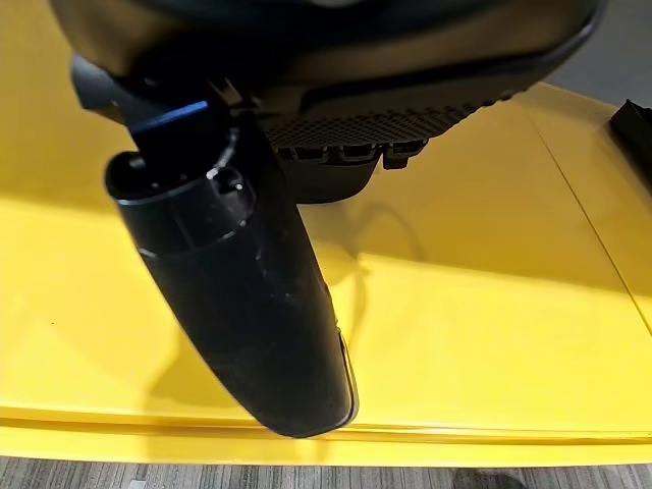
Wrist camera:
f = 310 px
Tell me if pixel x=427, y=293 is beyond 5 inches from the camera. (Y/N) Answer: Y
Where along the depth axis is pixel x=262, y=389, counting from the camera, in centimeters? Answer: Somewhere near 6.7 centimeters.
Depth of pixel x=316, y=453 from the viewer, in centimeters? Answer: The depth is 13.1 centimeters.
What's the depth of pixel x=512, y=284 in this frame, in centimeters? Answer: Its depth is about 20.7 centimeters.
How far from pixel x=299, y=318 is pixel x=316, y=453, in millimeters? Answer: Roughly 100 millimeters in a straight line.
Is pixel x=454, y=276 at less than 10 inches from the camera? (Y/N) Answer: Y
